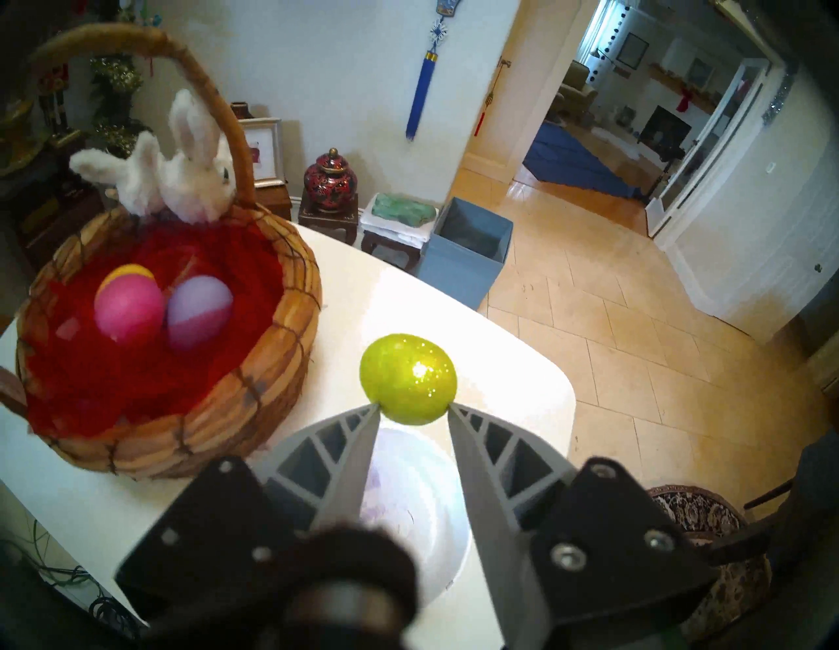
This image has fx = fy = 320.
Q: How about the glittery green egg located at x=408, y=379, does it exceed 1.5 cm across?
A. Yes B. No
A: A
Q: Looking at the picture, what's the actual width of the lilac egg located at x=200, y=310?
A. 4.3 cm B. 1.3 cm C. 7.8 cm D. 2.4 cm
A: A
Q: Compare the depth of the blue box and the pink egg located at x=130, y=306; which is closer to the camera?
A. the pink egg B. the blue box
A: A
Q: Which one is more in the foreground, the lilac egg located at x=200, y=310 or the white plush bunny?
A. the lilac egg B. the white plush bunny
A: A
